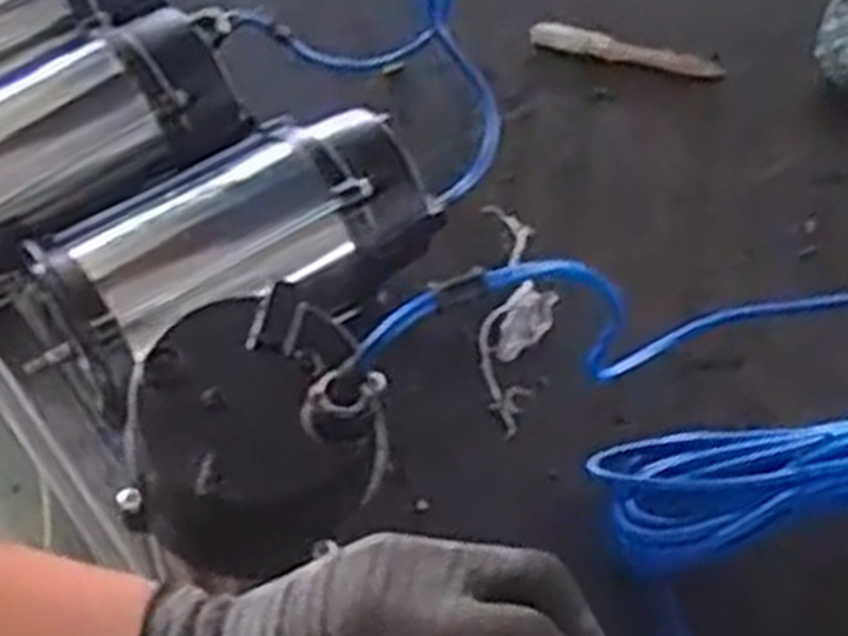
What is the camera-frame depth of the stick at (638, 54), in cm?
100.4
